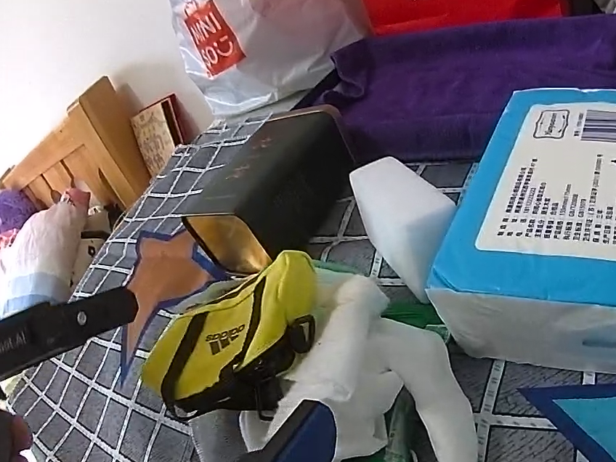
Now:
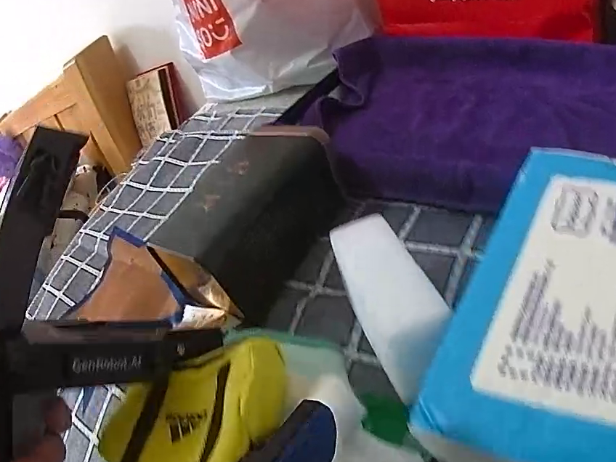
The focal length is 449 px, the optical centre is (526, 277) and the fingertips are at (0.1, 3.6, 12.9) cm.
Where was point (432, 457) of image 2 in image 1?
[450, 335]
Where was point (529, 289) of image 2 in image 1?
[518, 178]
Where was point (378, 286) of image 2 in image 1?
[393, 197]
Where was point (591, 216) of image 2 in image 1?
[565, 125]
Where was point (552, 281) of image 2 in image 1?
[536, 171]
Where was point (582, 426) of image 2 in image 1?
[572, 261]
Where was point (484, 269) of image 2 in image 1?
[481, 170]
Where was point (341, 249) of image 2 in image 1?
[359, 181]
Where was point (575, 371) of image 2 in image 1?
[562, 225]
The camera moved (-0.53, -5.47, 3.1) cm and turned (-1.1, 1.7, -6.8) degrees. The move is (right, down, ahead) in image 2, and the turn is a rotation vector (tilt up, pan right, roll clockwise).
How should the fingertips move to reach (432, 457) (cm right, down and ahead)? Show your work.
Match in image 1: (450, 335)
Lens distortion: too large to triangulate
Depth by eye ≈ 17.5 cm
Right of the camera ≈ -4.0 cm
Down from the camera ≈ 7.6 cm
Offset = (right, down, depth) - fingertips = (-4.0, 7.6, 17.5) - (0.1, 3.6, 12.9) = (-4.1, 4.0, 4.6) cm
Between the fingers? no
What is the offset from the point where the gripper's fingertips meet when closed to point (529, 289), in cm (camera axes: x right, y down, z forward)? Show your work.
Match in image 1: (518, 178)
Lens distortion: small
Corrected for the turn = (518, 178) rotated by (1.1, -1.7, 6.8) degrees = (517, 168)
Parallax in y = 168 - 289 = -121 px
Pixels from centre = 168 - 277 = -109 px
Depth = (focal length * move down - pixels from centre * move ahead) / parallax = (449 * (-5.47) - (-109) * 3.1) / (-121) = (-2456.03 - (-337.9)) / (-121) = -2118.13 / (-121) = 17.5 cm
Right of the camera = (x - centre x) * depth / focal length = (529 - 526) * 17.5 / 449 = 0.1 cm
Down from the camera = (y - centre y) * depth / focal length = (289 - 277) * 17.5 / 449 = 0.5 cm
Offset = (right, down, depth) - fingertips = (0.1, 0.5, 17.5) - (0.1, 3.6, 12.9) = (0.0, -3.1, 4.6) cm
Between the fingers? no
